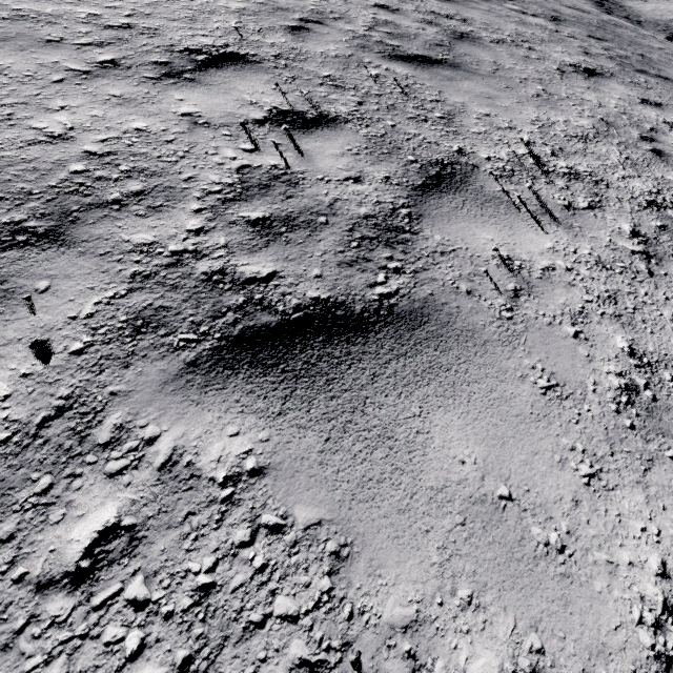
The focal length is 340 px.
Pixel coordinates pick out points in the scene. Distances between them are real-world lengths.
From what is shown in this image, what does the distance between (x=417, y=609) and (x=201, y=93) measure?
10.5 ft

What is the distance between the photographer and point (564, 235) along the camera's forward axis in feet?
7.52

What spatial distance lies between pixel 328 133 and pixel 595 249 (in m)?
2.04

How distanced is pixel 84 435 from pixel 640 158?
199 inches

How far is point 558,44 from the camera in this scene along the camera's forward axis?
601 centimetres

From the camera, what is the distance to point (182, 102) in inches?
91.5

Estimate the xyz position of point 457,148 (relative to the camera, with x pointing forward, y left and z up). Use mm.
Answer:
(2783, -1005, 1553)

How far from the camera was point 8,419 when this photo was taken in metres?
1.05

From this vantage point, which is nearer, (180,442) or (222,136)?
(180,442)

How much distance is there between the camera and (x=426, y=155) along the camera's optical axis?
2613 mm

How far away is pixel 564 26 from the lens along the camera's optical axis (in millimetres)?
7301

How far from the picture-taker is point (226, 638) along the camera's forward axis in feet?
2.84

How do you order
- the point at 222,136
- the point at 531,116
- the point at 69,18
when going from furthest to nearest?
the point at 531,116, the point at 69,18, the point at 222,136

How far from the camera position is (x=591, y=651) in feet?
3.22

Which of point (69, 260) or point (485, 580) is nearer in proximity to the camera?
point (485, 580)

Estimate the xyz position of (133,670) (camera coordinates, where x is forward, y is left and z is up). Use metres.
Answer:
(0.81, 0.49, -0.80)

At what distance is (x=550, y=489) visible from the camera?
1.23m

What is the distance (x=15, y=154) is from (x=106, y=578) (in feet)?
6.90

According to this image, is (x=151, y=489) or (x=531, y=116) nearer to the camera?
(x=151, y=489)

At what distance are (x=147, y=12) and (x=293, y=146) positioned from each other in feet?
8.37

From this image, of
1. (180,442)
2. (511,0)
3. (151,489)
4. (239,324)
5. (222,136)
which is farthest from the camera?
(511,0)

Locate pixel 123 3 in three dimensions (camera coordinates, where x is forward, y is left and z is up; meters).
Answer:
(3.27, 2.07, 3.23)

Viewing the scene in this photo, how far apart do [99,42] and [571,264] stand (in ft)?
12.8
